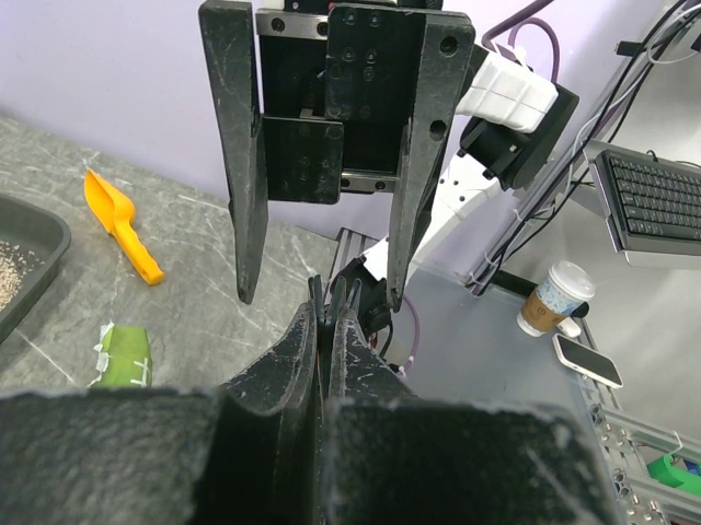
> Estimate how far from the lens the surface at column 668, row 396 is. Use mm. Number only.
1242
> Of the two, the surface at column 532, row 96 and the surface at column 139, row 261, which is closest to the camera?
surface at column 532, row 96
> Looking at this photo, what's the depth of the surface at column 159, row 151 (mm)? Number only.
828
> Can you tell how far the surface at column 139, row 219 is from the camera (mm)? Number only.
709
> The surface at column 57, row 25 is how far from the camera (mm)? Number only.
712
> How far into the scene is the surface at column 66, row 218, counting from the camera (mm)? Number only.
655
